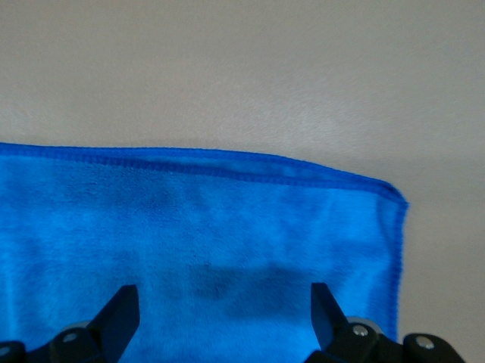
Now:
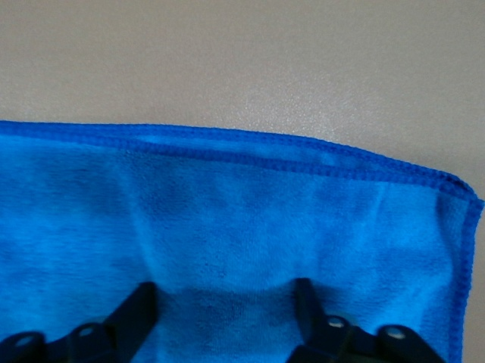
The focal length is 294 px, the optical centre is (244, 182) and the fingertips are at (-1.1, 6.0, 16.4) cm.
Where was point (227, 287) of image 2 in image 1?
[211, 274]
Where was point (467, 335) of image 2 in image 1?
[401, 308]
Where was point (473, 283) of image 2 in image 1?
[404, 267]
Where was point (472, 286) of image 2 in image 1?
[403, 270]
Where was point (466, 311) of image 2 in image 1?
[400, 289]
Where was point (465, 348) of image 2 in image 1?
[400, 318]
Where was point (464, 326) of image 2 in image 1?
[399, 301]
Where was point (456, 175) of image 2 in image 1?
[390, 182]
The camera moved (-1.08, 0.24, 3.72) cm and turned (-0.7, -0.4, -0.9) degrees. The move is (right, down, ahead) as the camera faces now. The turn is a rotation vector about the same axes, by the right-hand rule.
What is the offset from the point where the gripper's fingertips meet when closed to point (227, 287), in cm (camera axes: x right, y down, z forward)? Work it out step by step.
Same point in image 1: (211, 274)
Lens distortion: small
Corrected for the turn = (211, 274) rotated by (0.7, 0.4, 0.9) degrees = (212, 269)
Shift in y = 269 - 287 = -18 px
Pixels from centre = 269 - 182 = 87 px
Depth = (focal length * move down - pixels from centre * move ahead) / shift = (294 * 0.24 - 87 * 3.72) / (-18) = (70.56 - 323.64) / (-18) = -253.08 / (-18) = 14.1 cm
Right of the camera = (x - centre x) * depth / focal length = (227 - 244) * 14.1 / 294 = -0.8 cm
Down from the camera = (y - centre y) * depth / focal length = (287 - 182) * 14.1 / 294 = 5.0 cm
Offset = (right, down, depth) - fingertips = (-0.8, 5.0, 14.1) - (-1.1, 6.0, 16.4) = (0.3, -1.0, -2.3) cm
Between the fingers? maybe
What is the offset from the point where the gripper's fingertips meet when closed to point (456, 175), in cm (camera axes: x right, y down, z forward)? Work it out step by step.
Same point in image 1: (390, 182)
Lens distortion: small
Corrected for the turn = (390, 182) rotated by (0.7, 0.4, 0.9) degrees = (393, 181)
Shift in x = 393 - 456 = -63 px
Pixels from centre = 393 - 244 = 149 px
Depth = (focal length * move right - pixels from centre * move ahead) / shift = (294 * (-1.08) - 149 * 3.72) / (-63) = (-317.52 - 554.28) / (-63) = -871.8 / (-63) = 13.8 cm
Right of the camera ≈ 10.1 cm
Down from the camera ≈ -0.4 cm
Offset = (right, down, depth) - fingertips = (10.1, -0.4, 13.8) - (-1.1, 6.0, 16.4) = (11.2, -6.4, -2.6) cm
Between the fingers? no
